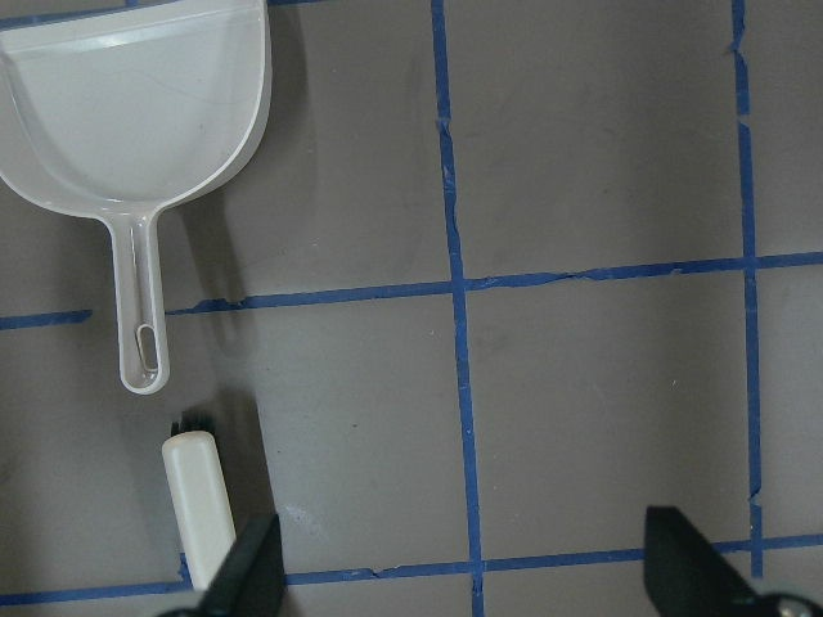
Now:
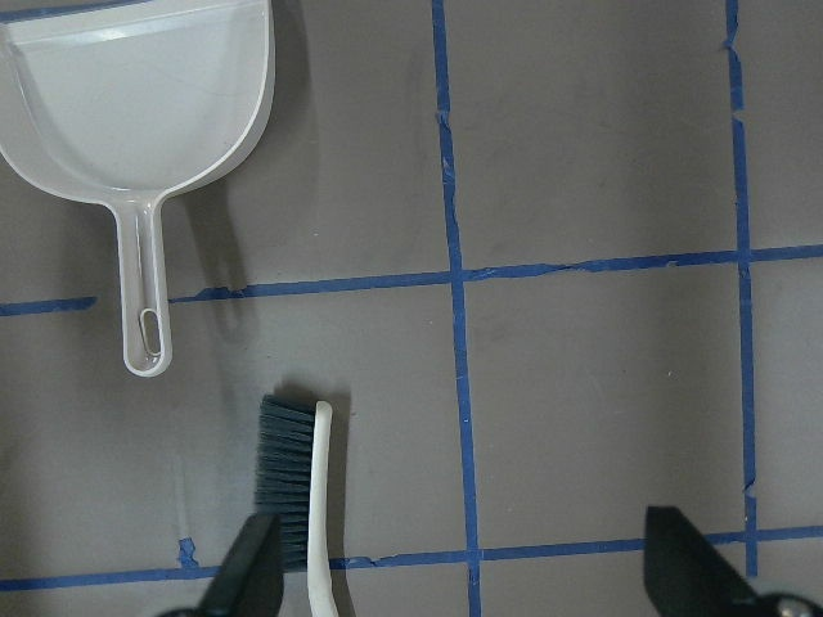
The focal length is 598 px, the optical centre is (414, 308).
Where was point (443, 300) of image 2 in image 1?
[444, 310]
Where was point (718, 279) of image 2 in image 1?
[723, 287]
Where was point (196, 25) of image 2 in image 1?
[190, 32]
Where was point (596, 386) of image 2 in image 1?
[599, 396]
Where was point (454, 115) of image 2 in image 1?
[455, 122]
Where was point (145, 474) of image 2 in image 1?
[145, 488]
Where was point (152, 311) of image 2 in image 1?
[148, 327]
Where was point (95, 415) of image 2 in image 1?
[93, 429]
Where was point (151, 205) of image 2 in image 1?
[146, 217]
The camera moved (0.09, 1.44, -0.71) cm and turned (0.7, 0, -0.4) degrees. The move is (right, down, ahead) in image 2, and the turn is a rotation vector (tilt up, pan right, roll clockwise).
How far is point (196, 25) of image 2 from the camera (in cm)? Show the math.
Same point in image 1: (190, 32)
Lens distortion: small
Without the rotation = (190, 32) rotated by (-0.7, 0, 0.4) degrees = (193, 39)
Parallax in y = 39 - 25 = 14 px
Pixels from centre = 39 - 308 = -269 px
Depth = (focal length * move down - pixels from centre * move ahead) / parallax = (598 * 1.44 - (-269) * (-0.71)) / 14 = (861.12 - 190.99) / 14 = 670.13 / 14 = 47.9 cm
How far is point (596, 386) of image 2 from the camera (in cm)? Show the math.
Same point in image 1: (599, 396)
Lens distortion: small
Without the rotation = (599, 396) rotated by (-0.7, 0, 0.4) degrees = (599, 405)
Parallax in y = 405 - 386 = 19 px
Pixels from centre = 405 - 308 = 97 px
Depth = (focal length * move down - pixels from centre * move ahead) / parallax = (598 * 1.44 - 97 * (-0.71)) / 19 = (861.12 - (-68.87)) / 19 = 929.99 / 19 = 48.9 cm
